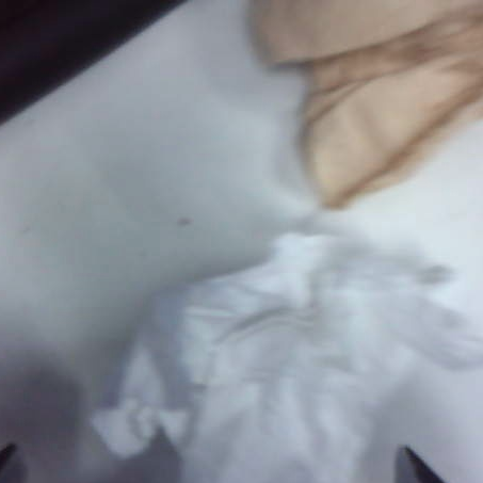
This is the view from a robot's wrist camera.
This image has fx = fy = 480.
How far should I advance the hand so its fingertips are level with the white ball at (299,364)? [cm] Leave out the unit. 3.9
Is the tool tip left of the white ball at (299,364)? yes
